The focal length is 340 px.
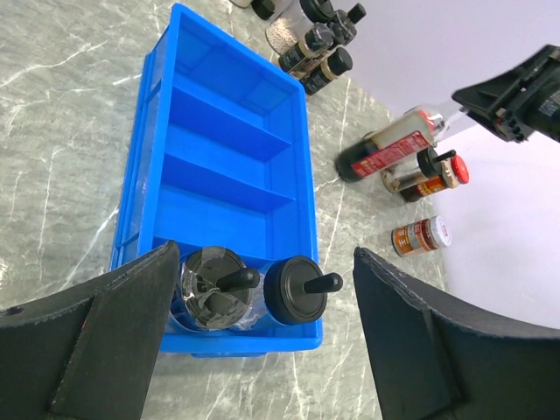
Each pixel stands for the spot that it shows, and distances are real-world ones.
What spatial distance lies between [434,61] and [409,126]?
345mm

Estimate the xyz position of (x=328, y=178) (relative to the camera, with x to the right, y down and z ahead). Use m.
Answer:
(0.088, -0.059, 0.605)

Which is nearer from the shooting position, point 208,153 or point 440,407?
point 440,407

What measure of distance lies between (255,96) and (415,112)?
0.804 ft

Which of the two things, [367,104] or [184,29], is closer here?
[184,29]

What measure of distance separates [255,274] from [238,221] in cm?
20.6

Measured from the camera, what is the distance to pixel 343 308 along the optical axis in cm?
52.2

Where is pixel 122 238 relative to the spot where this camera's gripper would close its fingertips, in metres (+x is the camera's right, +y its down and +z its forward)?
(-0.137, 0.006, 0.163)

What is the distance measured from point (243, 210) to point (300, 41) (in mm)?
304

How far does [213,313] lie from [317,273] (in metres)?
0.122

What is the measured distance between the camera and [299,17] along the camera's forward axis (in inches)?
22.48

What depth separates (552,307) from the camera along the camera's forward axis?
705mm

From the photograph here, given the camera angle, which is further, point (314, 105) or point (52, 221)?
point (314, 105)

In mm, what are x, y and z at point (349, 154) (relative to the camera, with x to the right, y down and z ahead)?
(125, -102, 604)

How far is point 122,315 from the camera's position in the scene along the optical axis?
97mm

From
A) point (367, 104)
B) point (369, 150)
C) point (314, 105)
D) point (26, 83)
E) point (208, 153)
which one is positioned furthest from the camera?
point (367, 104)

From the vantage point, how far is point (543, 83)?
15.98 inches

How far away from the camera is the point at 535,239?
0.762 metres

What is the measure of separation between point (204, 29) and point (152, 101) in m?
0.115

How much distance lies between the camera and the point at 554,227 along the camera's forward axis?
2.434ft

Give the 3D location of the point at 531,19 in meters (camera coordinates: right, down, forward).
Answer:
(0.497, -0.379, 0.668)

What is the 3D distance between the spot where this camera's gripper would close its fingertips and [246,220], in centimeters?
29.3

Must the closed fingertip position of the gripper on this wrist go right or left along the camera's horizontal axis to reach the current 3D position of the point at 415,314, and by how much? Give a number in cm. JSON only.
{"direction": "right", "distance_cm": 3.9}

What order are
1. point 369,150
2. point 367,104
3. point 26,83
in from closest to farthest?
point 26,83, point 369,150, point 367,104

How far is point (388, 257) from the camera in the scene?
2.172ft

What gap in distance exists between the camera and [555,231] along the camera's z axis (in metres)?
0.738

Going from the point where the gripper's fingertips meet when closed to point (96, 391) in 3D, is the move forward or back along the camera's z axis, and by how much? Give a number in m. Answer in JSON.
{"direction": "back", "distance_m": 0.065}
